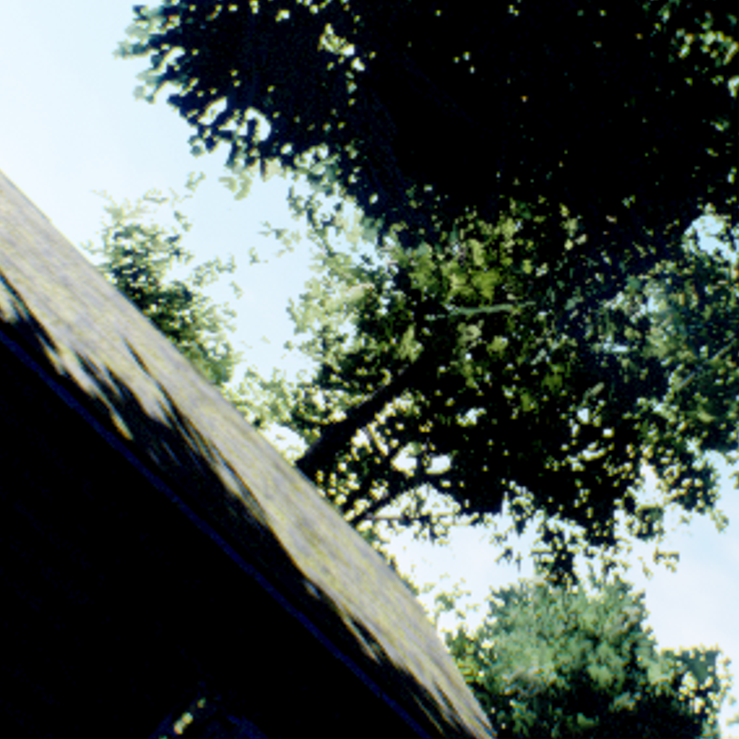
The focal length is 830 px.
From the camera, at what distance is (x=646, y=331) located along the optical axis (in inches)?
912

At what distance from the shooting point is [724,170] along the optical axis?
42.7 feet

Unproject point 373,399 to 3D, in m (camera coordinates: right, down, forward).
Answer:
(0.26, 0.67, 23.22)

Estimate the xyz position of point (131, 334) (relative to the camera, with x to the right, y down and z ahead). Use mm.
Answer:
(-2982, -551, 11465)

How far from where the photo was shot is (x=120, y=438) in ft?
24.1

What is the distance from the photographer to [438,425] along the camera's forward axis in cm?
3229

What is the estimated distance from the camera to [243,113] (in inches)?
259

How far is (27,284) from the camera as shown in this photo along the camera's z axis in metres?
8.63

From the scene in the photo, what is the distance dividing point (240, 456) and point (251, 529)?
279 cm

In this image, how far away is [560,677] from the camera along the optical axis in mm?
76789

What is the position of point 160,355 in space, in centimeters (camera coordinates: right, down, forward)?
(-276, -30, 1210)

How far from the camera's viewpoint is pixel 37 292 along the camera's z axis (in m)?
8.74

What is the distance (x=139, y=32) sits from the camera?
404 inches

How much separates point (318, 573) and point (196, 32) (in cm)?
673
